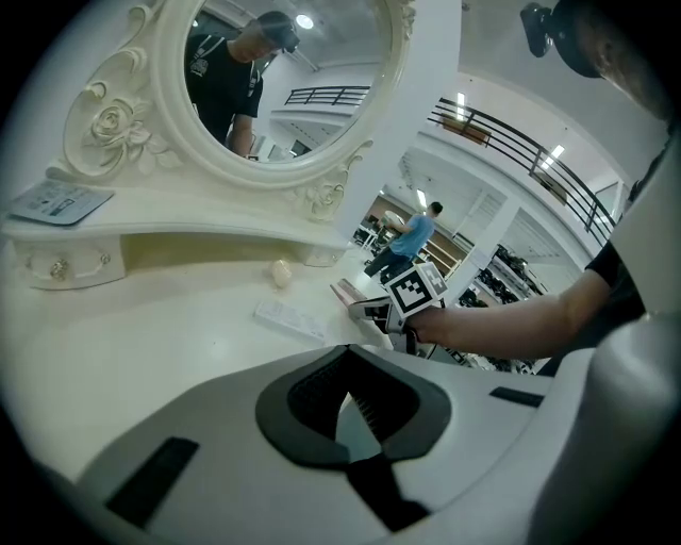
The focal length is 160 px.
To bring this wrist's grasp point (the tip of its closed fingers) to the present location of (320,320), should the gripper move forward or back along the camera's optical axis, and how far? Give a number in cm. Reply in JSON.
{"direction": "forward", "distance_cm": 17.2}

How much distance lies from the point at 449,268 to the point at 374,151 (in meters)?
4.837

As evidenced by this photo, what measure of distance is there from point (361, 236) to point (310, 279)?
4.597m

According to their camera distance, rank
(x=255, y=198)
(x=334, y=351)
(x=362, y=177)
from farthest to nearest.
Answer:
(x=362, y=177) → (x=255, y=198) → (x=334, y=351)

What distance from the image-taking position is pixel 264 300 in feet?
0.829

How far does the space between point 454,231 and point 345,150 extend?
200.30 inches

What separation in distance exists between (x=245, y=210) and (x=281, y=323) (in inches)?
10.34

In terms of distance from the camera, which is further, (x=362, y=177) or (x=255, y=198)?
(x=362, y=177)

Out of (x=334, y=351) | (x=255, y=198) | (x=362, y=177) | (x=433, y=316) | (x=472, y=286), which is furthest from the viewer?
(x=472, y=286)

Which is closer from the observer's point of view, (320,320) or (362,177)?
(320,320)

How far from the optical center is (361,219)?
0.809m

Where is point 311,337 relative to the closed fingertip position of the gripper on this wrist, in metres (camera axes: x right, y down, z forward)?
(-0.060, 0.058, 0.140)

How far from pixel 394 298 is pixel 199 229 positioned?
1.030 feet

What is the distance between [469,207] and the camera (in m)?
2.923

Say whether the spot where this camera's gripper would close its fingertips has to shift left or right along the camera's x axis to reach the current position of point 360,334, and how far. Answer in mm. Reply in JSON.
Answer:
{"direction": "right", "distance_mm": 29}

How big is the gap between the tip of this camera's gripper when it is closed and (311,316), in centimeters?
18.2

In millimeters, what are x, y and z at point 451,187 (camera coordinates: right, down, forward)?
(2342, -1781, 2853)

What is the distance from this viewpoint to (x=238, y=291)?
246mm

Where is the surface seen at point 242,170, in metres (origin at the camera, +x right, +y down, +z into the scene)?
(-0.194, -0.192, 0.251)

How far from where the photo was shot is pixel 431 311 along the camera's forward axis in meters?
0.242

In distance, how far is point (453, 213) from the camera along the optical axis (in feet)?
12.174

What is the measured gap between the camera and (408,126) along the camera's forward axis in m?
0.543

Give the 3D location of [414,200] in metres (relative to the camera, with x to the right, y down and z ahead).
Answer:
(1.986, -1.939, 4.042)

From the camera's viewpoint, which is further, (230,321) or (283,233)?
(283,233)

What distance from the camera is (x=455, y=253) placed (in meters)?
4.173

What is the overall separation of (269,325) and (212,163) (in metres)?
0.294

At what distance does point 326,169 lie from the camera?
0.394 metres
